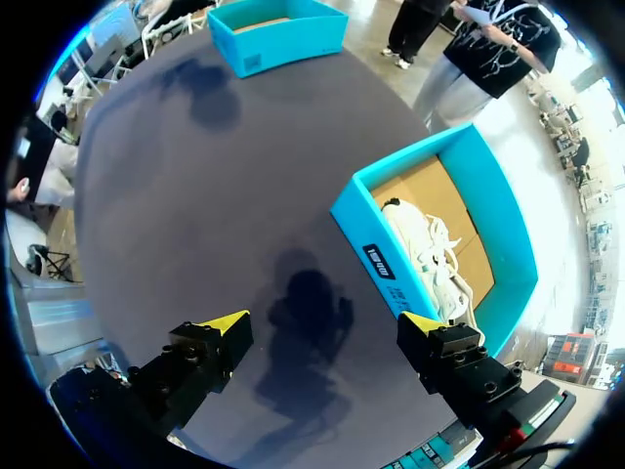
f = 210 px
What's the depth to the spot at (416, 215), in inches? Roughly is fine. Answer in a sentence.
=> From the viewpoint of this photo, the spot at (416, 215) is 12 in away.
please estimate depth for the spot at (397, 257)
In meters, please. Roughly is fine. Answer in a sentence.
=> Looking through the camera, the spot at (397, 257) is about 0.22 m away.
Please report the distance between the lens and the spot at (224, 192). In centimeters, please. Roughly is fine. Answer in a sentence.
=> The estimated depth of the spot at (224, 192) from the camera is 32 cm.
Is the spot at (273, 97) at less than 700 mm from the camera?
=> Yes.
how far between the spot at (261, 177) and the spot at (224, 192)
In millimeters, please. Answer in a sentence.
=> The distance from the spot at (261, 177) to the spot at (224, 192) is 72 mm.
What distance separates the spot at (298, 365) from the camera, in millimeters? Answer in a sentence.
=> In camera coordinates, the spot at (298, 365) has a depth of 309 mm.
